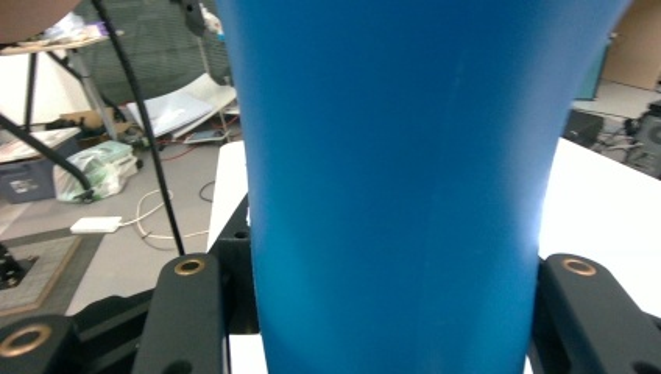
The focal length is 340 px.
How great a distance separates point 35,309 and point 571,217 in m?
1.62

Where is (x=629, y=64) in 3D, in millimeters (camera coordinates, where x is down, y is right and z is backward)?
(-1089, 2671, -3009)

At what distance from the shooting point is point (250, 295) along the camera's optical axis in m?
0.08

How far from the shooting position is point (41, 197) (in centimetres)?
194.8

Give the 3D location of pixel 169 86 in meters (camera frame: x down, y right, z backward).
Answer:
(-0.844, -1.357, -2.846)

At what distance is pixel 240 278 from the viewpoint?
8.1cm

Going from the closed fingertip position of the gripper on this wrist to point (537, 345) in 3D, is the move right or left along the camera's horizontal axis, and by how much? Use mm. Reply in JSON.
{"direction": "right", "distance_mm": 36}

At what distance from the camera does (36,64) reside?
2.58m

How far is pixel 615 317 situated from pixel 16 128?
2.25m

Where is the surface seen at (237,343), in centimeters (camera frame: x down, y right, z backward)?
(12.8, -7.5, -27.6)

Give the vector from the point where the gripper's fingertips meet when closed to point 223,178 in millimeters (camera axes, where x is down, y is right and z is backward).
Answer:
(-19, -179, -430)

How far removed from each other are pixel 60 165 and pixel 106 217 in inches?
15.52

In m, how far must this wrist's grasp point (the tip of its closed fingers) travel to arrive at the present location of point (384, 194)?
0.07

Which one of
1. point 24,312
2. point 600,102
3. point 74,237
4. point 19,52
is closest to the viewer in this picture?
point 24,312

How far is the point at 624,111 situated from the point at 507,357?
10.559 feet

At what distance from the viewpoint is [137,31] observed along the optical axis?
2.62 metres

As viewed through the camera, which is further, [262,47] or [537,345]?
[537,345]

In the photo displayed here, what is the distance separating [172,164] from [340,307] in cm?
247.3

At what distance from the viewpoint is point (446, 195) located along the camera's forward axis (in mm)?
47

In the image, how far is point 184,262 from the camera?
0.08 metres

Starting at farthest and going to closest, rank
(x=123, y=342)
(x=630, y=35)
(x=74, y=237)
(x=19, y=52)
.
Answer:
(x=630, y=35) > (x=19, y=52) > (x=74, y=237) > (x=123, y=342)

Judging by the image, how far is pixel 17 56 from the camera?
2.57 meters

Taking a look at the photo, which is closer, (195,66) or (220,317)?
(220,317)

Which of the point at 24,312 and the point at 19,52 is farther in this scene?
the point at 19,52

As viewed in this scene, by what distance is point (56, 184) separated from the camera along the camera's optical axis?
189.0 cm

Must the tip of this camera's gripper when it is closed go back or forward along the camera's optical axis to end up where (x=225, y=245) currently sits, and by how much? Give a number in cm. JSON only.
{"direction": "back", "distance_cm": 3.1}

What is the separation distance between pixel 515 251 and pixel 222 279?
57 mm
